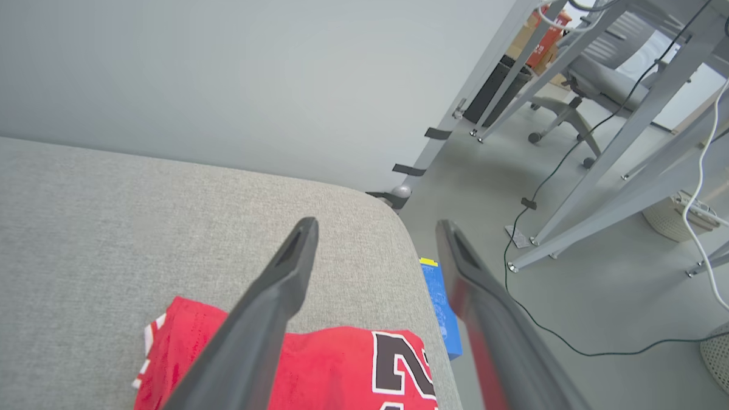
### So how far away from us is the spot at (x=264, y=177) in this picture? Round it.
It's 37 centimeters away.

### What's farther from the viewpoint: the spot at (x=89, y=15) or the spot at (x=569, y=283)?
My answer is the spot at (x=569, y=283).

### What's farther from the viewpoint: the spot at (x=487, y=376) or the spot at (x=38, y=149)?
The spot at (x=38, y=149) is further away.

### How far back from the lens is the spot at (x=391, y=397)? Round it.
Around 22 centimeters.

### What distance separates the spot at (x=692, y=300) from the camera? Round it.
It's roughly 146 centimeters from the lens.

